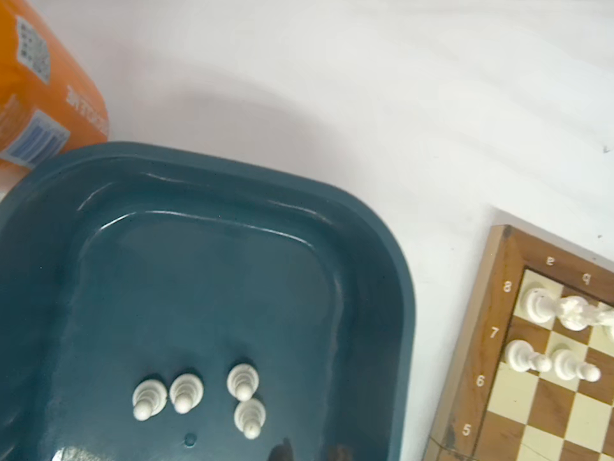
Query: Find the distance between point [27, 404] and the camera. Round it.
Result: 19 cm.
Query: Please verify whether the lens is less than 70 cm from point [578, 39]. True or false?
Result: True.
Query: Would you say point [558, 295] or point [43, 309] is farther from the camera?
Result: Point [558, 295].
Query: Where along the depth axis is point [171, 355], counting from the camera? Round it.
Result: 22 cm.
